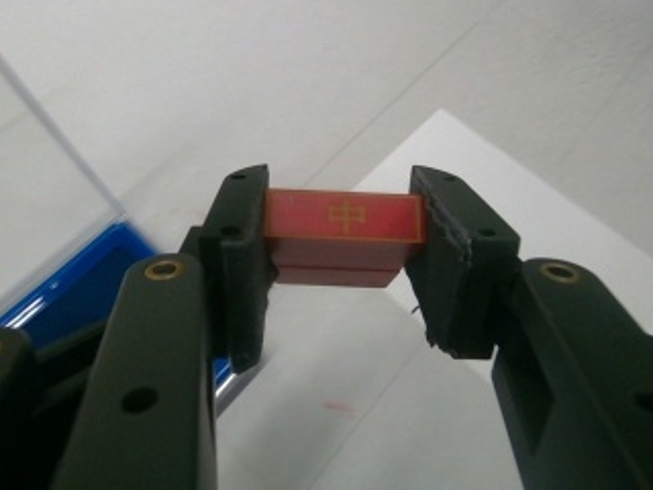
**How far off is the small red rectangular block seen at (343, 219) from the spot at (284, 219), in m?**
Estimated: 0.013 m.

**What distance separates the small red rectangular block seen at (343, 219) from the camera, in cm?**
10.1 cm or so.

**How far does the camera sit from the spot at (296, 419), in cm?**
Somewhere near 18.0 cm.

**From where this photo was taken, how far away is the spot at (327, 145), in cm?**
About 23.6 cm.

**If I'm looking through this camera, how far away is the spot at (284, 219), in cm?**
The camera is 9.9 cm from the spot at (284, 219).

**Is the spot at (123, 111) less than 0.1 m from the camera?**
no

